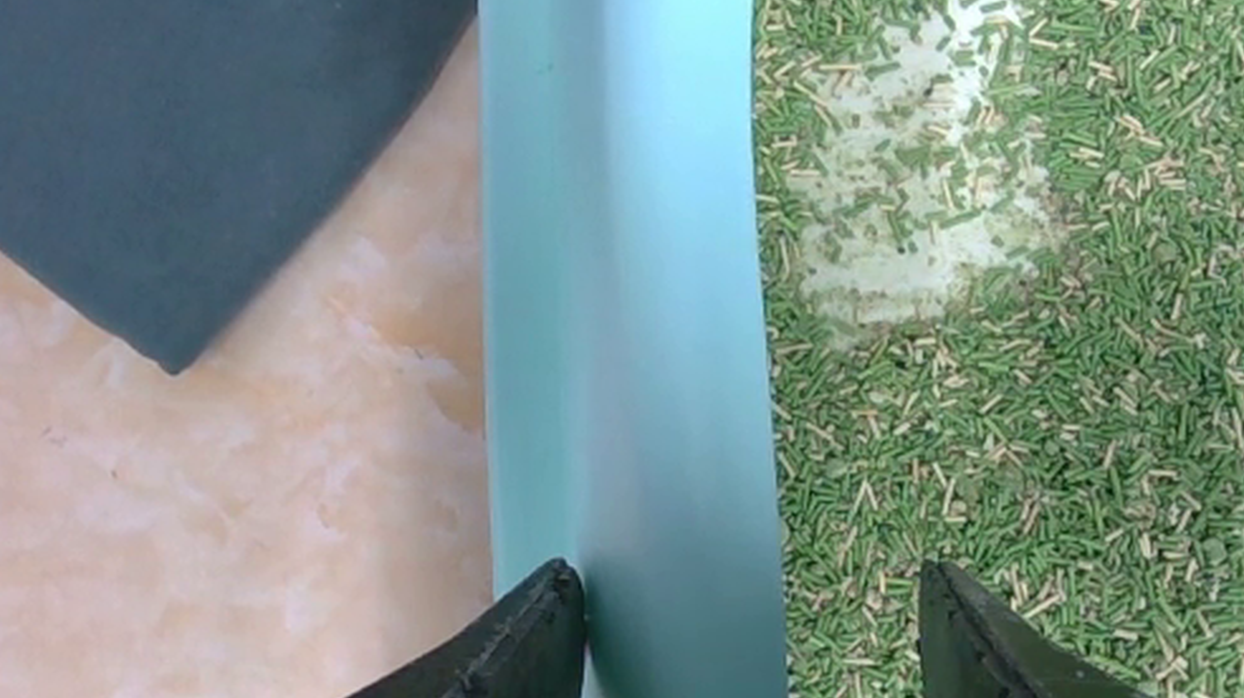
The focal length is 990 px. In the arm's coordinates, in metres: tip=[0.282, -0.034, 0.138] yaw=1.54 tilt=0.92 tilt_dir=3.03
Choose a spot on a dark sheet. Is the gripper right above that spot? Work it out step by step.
Dark sheet: pixel (183, 44)
Where the gripper would land: (754, 588)
Gap right in the picture ≈ -0.127 m
Gap up in the picture ≈ 0.121 m
Picture right, in the arm's axes = (cos(yaw), sin(yaw)) = (cos(1.54), sin(1.54)) = (0.031, 1.000)
Picture up, in the arm's axes = (-sin(yaw), cos(yaw)) = (-1.000, 0.031)
Move = gap right × picture right + gap up × picture up = -0.127 × (0.031, 1.000) + 0.121 × (-1.000, 0.031) = (-0.125, -0.123) m
New position = tip + move = (0.282, -0.034) + (-0.125, -0.123) = (0.157, -0.157) m
Distance to move = √((-0.125)² + (-0.123)²) = 0.175 m
Lined up (within 0.02 m)? 0.175 ≥ 0.02, so no
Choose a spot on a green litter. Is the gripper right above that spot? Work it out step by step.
Green litter: pixel (1154, 188)
Where the gripper would land: (754, 588)
Gap right in the picture ≈ 0.122 m
Gap up in the picture ≈ 0.100 m
Picture right, in the arm's axes = (cos(yaw), sin(yaw)) = (cos(1.54), sin(1.54)) = (0.031, 1.000)
Picture up, in the arm's axes = (-sin(yaw), cos(yaw)) = (-1.000, 0.031)
Move = gap right × picture right + gap up × picture up = 0.122 × (0.031, 1.000) + 0.100 × (-1.000, 0.031) = (-0.096, 0.125) m
New position = tip + move = (0.282, -0.034) + (-0.096, 0.125) = (0.186, 0.091) m
Distance to move = √((-0.096)² + 0.125²) = 0.158 m
Lined up (within 0.02 m)? 0.158 ≥ 0.02, so no
